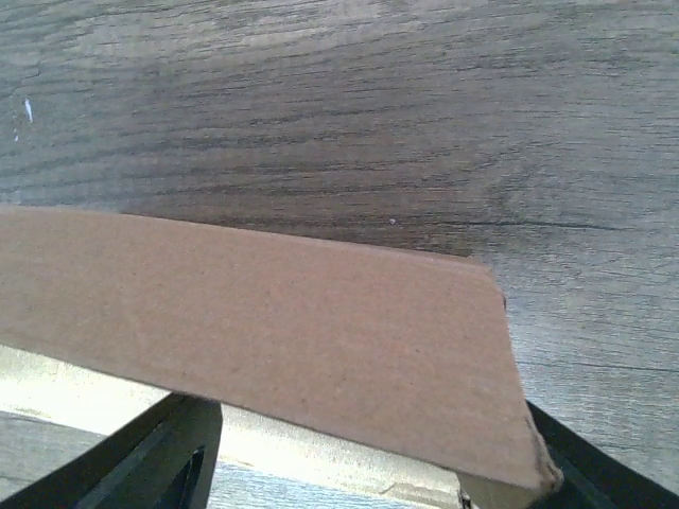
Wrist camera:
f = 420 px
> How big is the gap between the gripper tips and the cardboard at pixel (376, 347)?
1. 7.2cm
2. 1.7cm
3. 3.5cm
2
